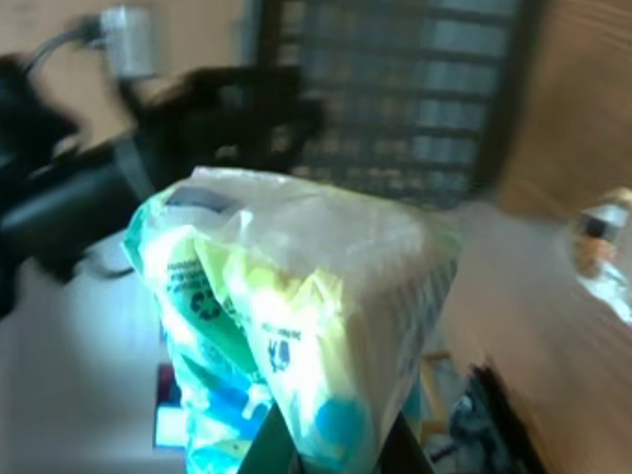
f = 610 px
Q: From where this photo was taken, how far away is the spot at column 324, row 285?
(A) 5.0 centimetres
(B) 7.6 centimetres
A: B
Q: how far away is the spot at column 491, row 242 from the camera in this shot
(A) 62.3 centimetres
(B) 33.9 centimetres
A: A
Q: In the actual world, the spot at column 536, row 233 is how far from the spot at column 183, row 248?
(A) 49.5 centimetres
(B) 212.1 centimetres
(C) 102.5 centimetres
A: A
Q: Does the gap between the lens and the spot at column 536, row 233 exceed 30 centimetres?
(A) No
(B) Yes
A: B
